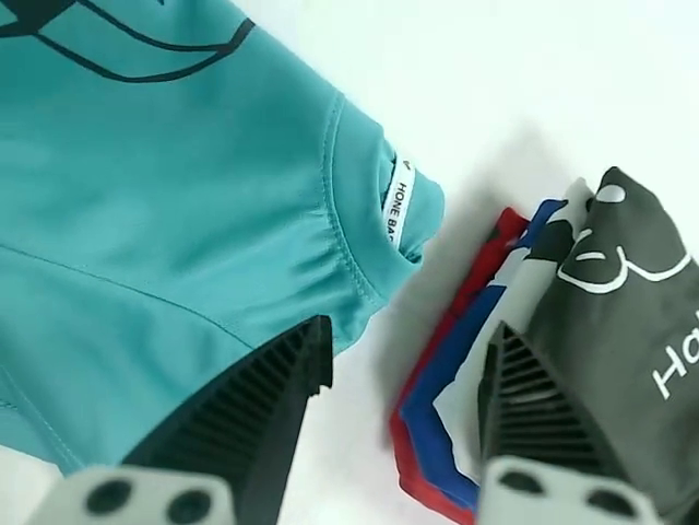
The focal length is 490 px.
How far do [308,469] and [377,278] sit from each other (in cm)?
9.2

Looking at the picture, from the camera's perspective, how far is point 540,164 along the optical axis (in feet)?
0.830

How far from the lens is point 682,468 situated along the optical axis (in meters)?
0.204

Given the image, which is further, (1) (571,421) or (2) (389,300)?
(2) (389,300)

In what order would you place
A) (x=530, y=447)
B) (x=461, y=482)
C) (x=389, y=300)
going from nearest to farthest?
(x=530, y=447) → (x=461, y=482) → (x=389, y=300)

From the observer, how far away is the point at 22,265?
0.189 m

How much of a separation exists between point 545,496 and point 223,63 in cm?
19.8

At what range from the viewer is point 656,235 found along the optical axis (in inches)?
8.18

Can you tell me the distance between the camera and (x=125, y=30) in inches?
7.72

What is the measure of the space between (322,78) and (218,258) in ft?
0.299

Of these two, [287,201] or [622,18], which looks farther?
[622,18]

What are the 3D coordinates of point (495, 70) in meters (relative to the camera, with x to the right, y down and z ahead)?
(0.067, -0.095, 0.244)

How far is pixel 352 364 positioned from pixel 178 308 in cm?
8.0

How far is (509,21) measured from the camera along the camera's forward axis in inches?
9.69

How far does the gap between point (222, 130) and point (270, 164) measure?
0.024 metres

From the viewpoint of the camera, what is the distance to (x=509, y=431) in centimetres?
8.8

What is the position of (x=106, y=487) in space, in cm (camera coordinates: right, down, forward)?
(-3.7, 3.2, 7.2)

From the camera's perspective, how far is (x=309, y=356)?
4.68 inches

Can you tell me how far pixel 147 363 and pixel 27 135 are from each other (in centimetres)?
10.0

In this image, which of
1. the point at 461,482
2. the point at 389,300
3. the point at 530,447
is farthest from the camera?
the point at 389,300

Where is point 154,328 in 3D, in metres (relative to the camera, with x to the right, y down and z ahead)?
(-0.085, 0.027, 0.204)

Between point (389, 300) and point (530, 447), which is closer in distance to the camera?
point (530, 447)

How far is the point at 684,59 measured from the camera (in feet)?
0.925
